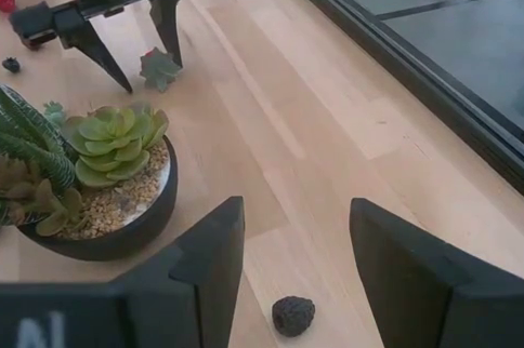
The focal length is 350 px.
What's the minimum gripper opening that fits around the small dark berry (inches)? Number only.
1.0

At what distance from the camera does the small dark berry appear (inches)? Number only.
8.3

